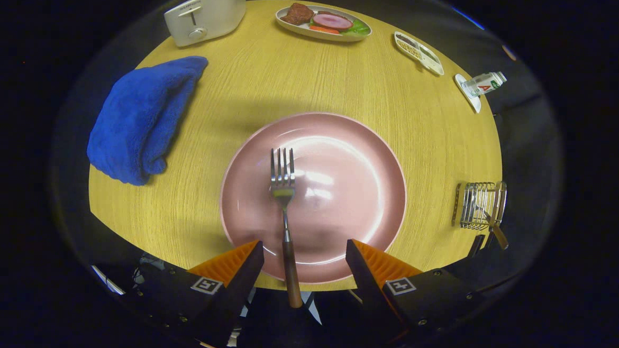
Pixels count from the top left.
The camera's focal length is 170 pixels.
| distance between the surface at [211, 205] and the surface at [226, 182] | 0.053 m |
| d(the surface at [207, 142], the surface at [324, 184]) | 0.154 m |
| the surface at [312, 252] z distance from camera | 0.188 m |
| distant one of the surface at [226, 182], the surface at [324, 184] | The surface at [324, 184] |
